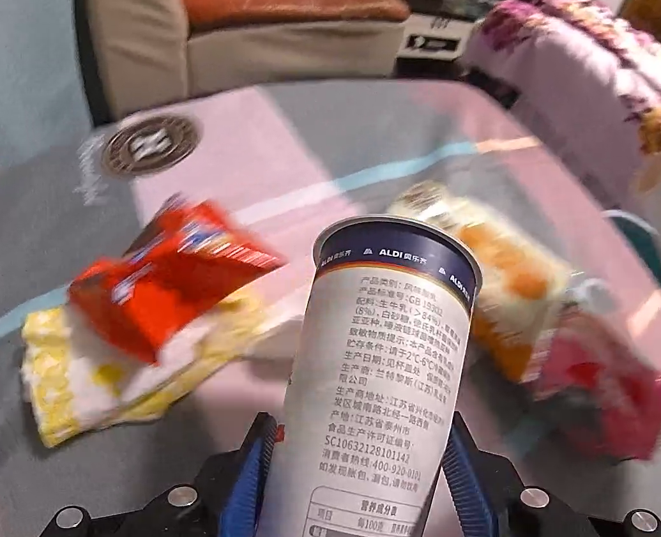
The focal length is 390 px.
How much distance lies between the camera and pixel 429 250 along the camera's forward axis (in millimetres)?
107

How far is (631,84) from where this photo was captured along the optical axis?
0.482m

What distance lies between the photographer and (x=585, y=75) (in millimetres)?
533

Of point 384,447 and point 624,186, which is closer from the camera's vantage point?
point 384,447

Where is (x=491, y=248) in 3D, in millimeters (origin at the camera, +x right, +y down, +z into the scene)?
(100, -15, 232)

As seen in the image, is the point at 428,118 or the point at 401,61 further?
the point at 401,61

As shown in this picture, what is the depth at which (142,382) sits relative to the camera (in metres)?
0.163

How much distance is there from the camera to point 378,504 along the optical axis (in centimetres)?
7.5

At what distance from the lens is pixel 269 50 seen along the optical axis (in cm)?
94.6

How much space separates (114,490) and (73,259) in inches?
5.80

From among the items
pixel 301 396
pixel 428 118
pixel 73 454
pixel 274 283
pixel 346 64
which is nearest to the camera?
pixel 301 396

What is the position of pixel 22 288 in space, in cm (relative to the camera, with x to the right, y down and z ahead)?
(-20.2, 0.4, 19.9)

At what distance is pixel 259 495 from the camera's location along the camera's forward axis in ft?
0.283

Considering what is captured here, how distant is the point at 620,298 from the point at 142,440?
1.144 ft

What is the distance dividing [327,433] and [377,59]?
1.238m

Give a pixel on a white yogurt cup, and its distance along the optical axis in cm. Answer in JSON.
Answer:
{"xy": [373, 422], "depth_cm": 8.4}

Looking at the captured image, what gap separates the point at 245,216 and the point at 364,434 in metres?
0.193

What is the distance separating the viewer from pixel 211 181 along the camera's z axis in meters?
0.268
